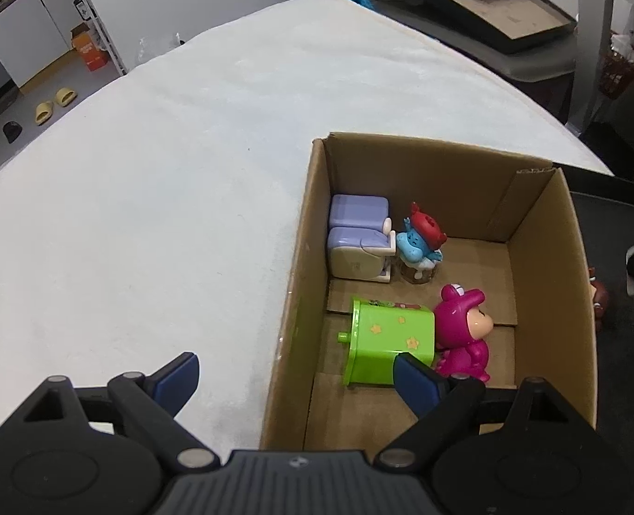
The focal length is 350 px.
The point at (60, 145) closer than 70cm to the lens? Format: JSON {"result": true}
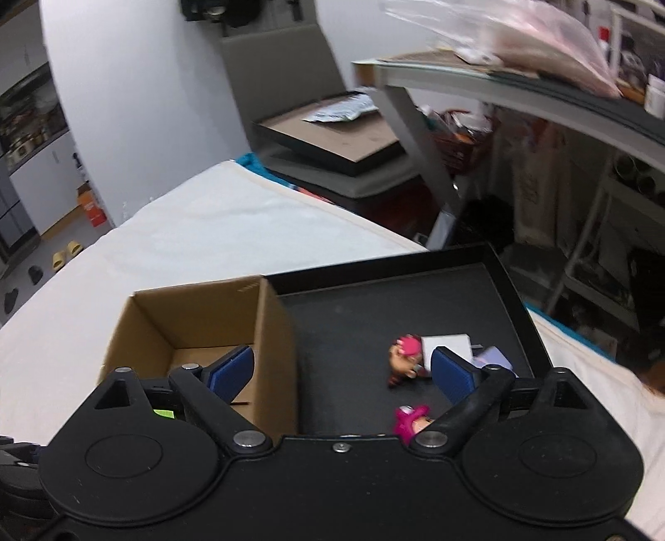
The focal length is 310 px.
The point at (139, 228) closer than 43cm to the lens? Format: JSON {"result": false}
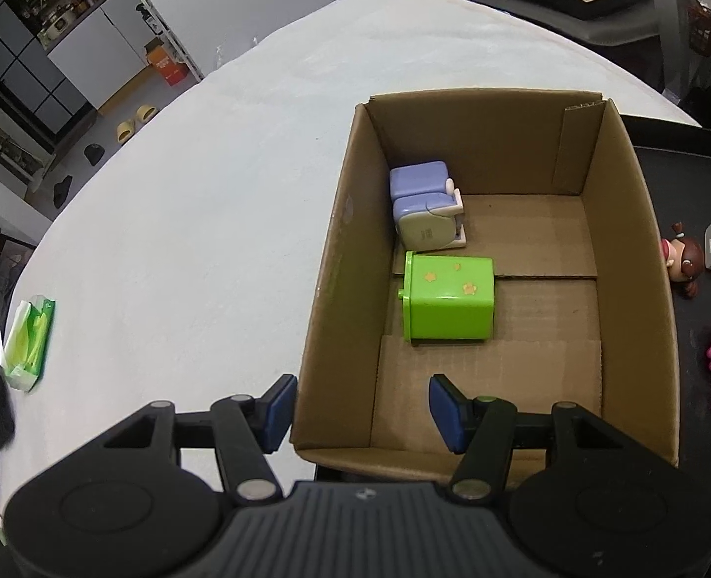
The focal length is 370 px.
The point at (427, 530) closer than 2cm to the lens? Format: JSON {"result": false}
